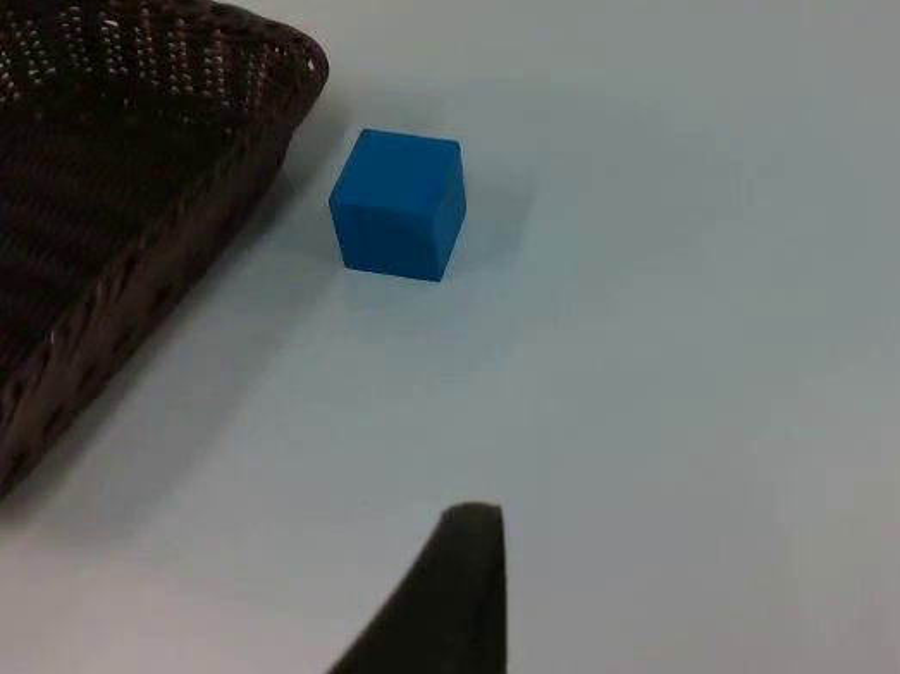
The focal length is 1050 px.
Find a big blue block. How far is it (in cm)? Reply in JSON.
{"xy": [398, 205], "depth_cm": 47.5}
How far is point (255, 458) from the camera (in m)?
0.44
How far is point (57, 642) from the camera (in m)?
0.39
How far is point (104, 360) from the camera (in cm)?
43.7
